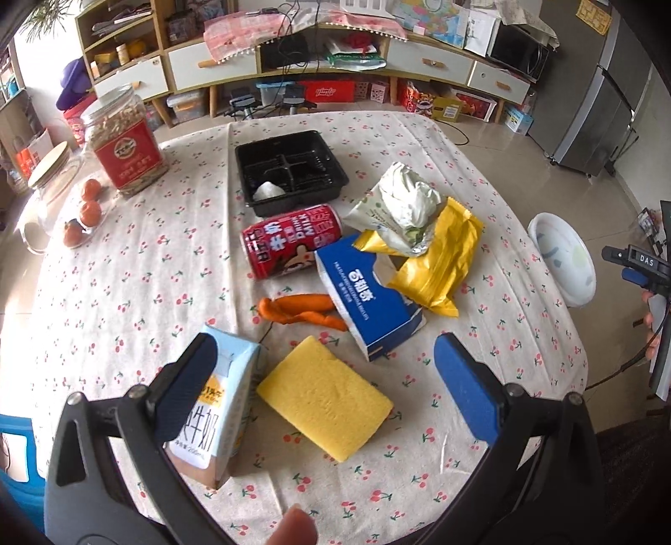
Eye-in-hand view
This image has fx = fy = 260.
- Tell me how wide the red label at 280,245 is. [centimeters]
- Approximately 5.0 cm
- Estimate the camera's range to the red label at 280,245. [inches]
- Approximately 8.2 in
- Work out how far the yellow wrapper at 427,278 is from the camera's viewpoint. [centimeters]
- Approximately 22.3 cm
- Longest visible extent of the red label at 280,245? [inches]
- Approximately 3.2 in
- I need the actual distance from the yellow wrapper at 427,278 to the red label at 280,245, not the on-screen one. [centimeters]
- Approximately 13.4 cm
